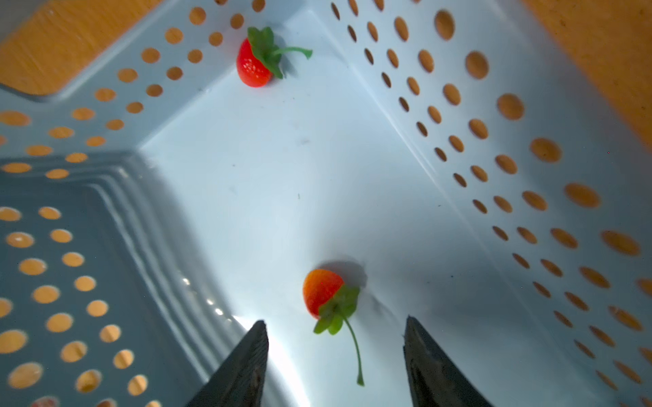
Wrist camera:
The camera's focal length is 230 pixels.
(1) How far in front of the tool tip does the strawberry at <259, 55> sit along the gripper's pointing direction, ignoring sideways offset?
Solution: About 93 mm
(2) Is the strawberry at <259, 55> leftward or rightward of the gripper?
Solution: Left
(3) Figure out if the end effector must move up or down in its own image frame to point at the strawberry at <259, 55>.
Solution: Up
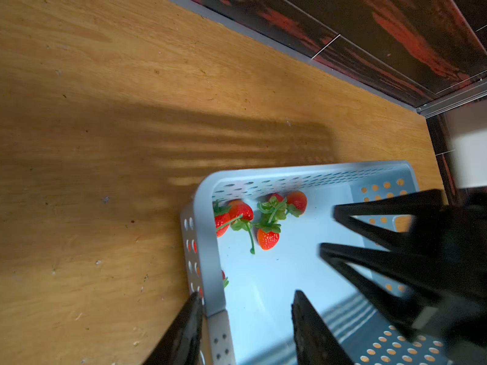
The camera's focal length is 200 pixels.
(4) How far in front of the tool tip does the strawberry at <267, 238> sit along the gripper's pointing direction, ignoring sideways offset?
Solution: About 102 mm
(5) Is the strawberry at <267, 238> leftward or rightward of the gripper?
Solution: Right
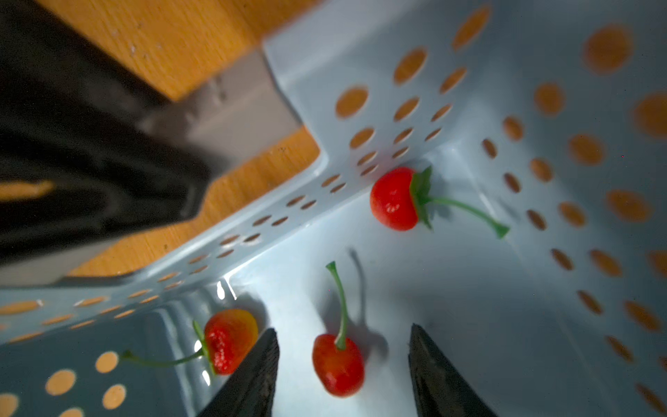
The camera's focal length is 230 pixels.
(6) How far in front of the tool tip does the strawberry at <399, 193> sit along the gripper's pointing direction, ignoring sideways offset?
Solution: About 33 mm
(7) Is the strawberry at <399, 193> leftward or rightward of the gripper?
Solution: Right
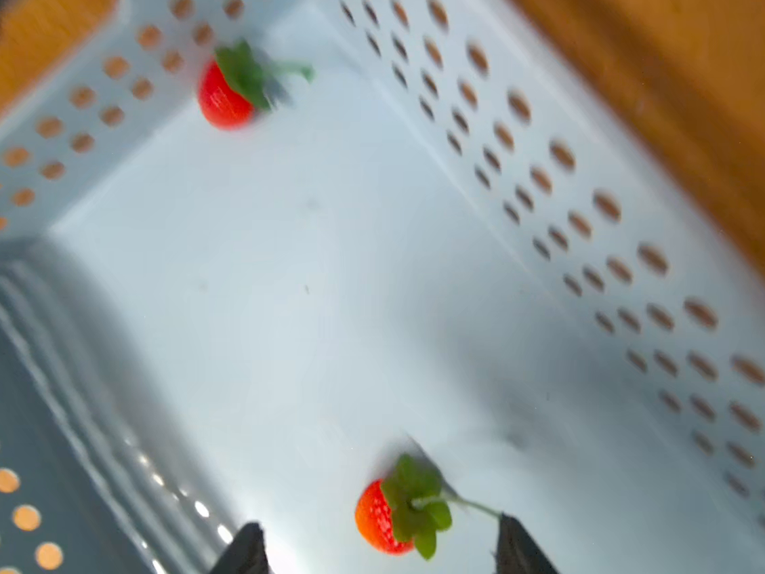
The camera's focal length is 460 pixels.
(8) How far in front of the tool tip does the strawberry at <236, 78> sit along the gripper's pointing direction, ignoring sideways offset?
Solution: About 135 mm
(9) Is the strawberry at <236, 78> leftward or rightward of the gripper?
Solution: Left
